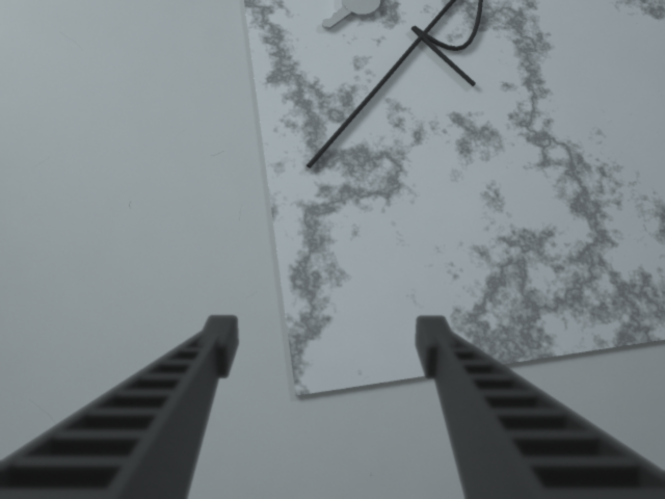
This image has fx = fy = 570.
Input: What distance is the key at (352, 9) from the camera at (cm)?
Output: Approximately 37.7 centimeters
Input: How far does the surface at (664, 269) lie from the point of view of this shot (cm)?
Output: Approximately 33.6 centimeters
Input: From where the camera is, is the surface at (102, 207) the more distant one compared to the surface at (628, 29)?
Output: Nope
